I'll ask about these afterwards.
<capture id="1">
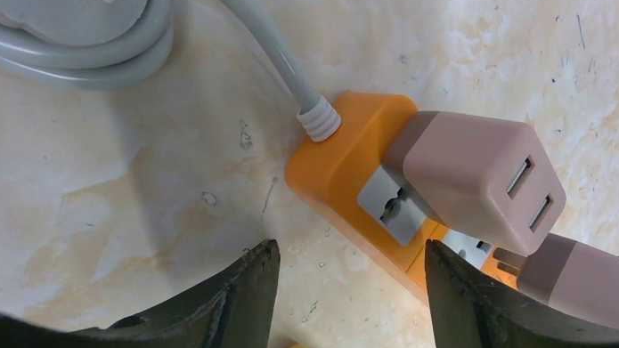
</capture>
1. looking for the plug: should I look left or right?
right
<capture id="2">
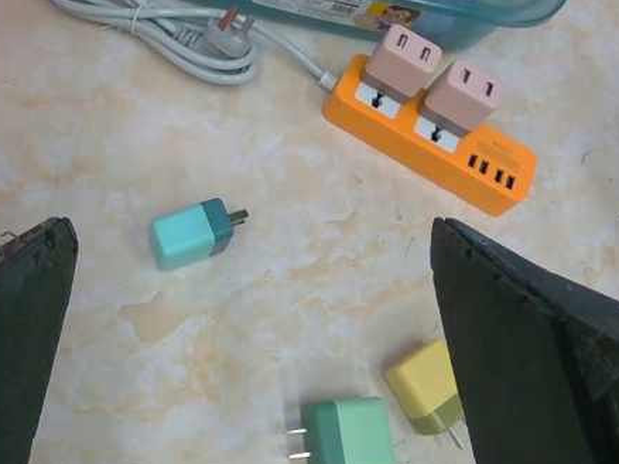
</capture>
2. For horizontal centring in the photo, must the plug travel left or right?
right
